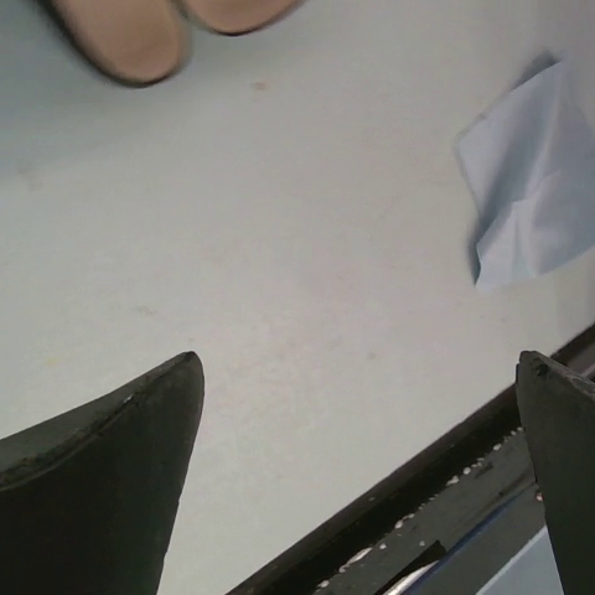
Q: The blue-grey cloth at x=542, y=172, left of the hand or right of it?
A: Right, as far as I can tell.
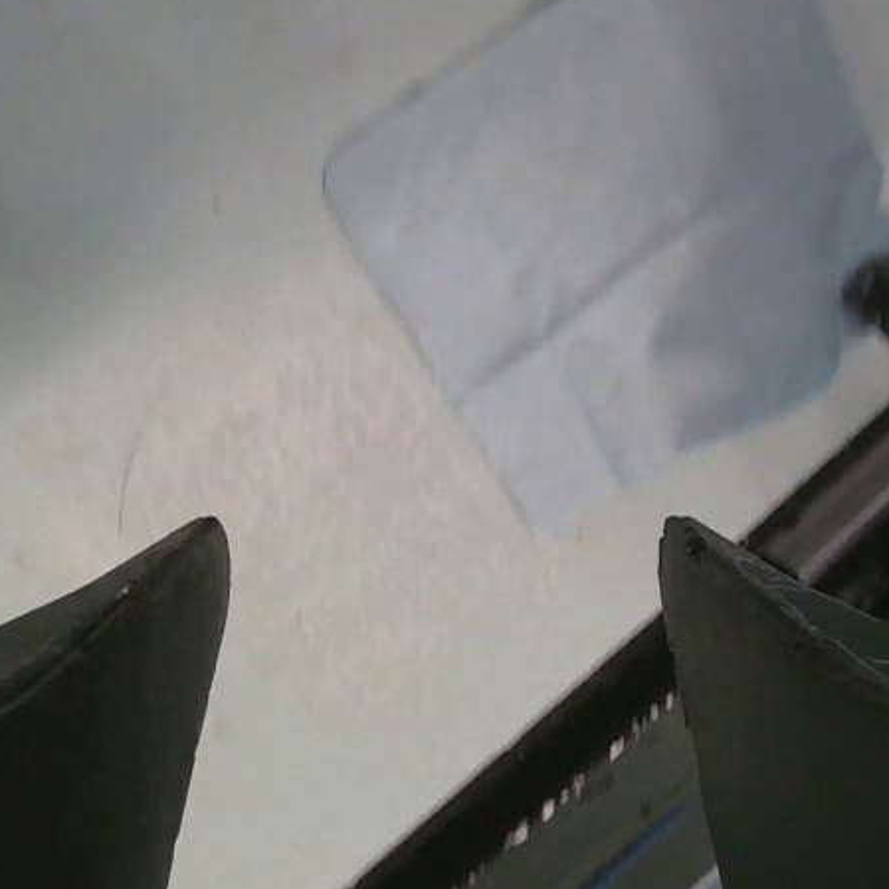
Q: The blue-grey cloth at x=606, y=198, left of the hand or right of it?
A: Right, as far as I can tell.
